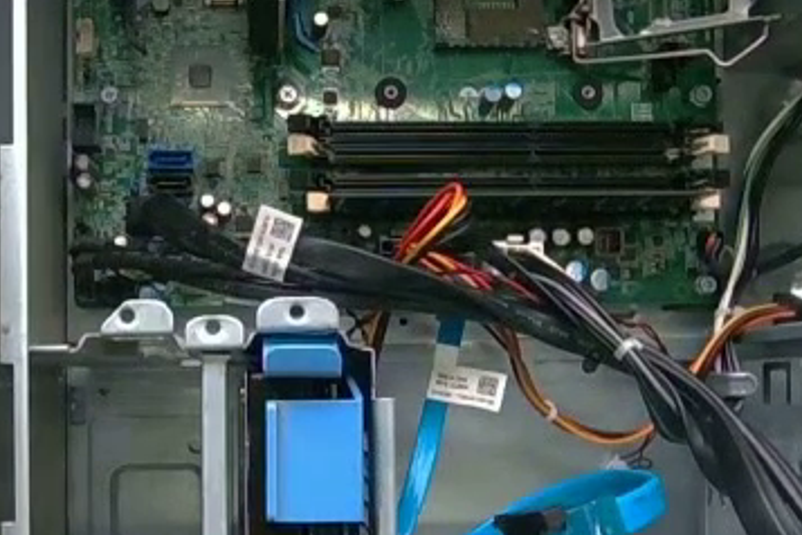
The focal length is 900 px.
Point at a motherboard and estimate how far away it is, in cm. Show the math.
Pixel: (335, 16)
Opposite edges: (73, 60), (713, 60)
Span in the image = 713 - 73 = 640 px
Real span ≈ 24.1 cm
Distance from the camera = focal length × real span / span in the image = 900 × 24.1 / 640 = 33.9 cm
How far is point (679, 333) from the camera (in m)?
0.340
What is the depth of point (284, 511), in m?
0.191
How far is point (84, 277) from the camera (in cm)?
32.3
